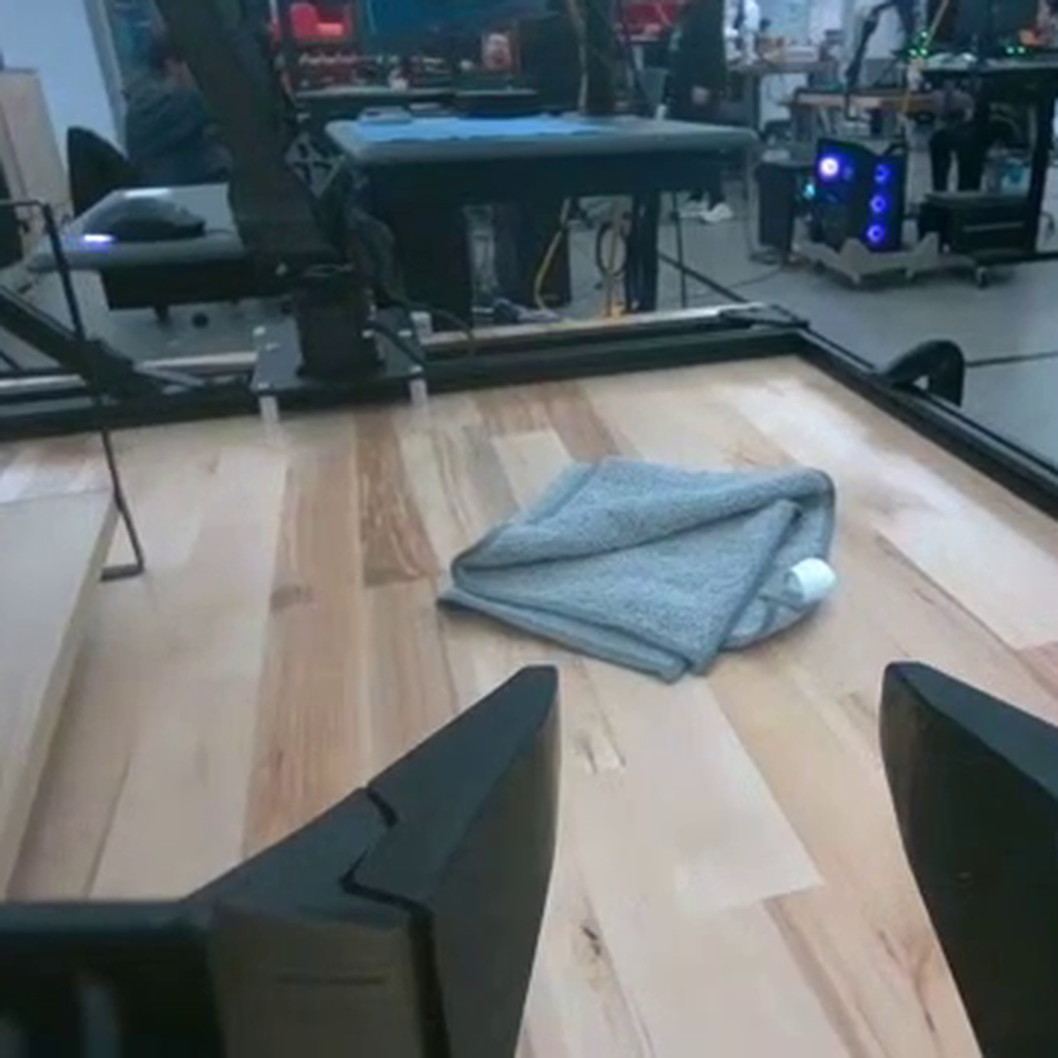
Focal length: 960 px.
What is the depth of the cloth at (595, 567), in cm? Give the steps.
Physical size ≈ 15.4 cm
Opposite edges: (455, 560), (787, 577)
Apparent size = √((787 − 455)² + (577 − 560)²) = 332 px
Depth = focal length × physical size / apparent size = 960 × 15.4 / 332 = 44.5 cm
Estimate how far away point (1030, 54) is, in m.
4.419
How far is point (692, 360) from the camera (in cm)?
78.1
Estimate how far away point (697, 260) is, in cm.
515.4
